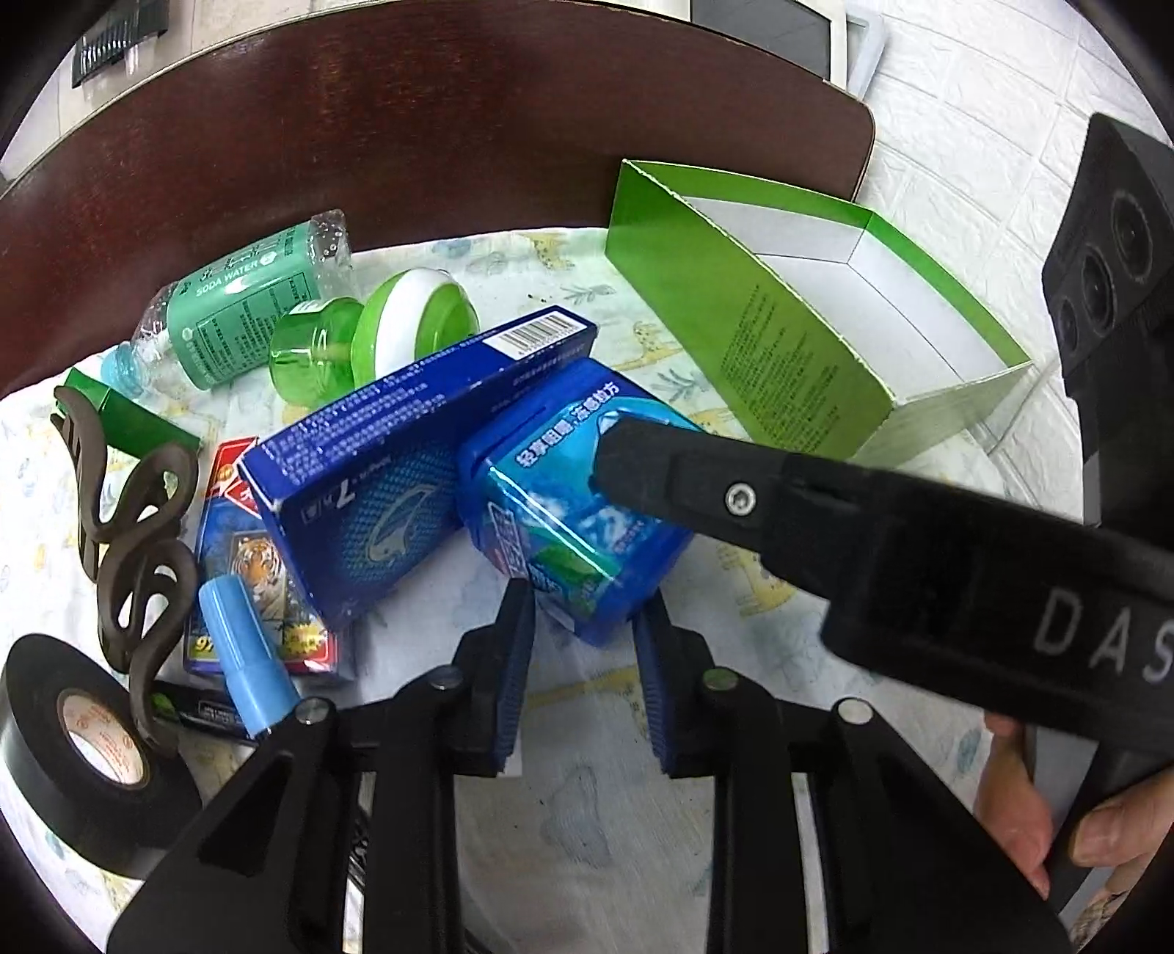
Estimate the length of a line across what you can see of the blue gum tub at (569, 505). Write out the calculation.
Actual size: about 5.8 cm
Edges: (500, 413), (673, 564)
Size in the image = sqrt((673 - 500)^2 + (564 - 413)^2) = 230 px
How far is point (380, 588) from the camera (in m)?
0.113
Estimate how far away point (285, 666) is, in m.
0.093
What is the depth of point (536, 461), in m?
0.106
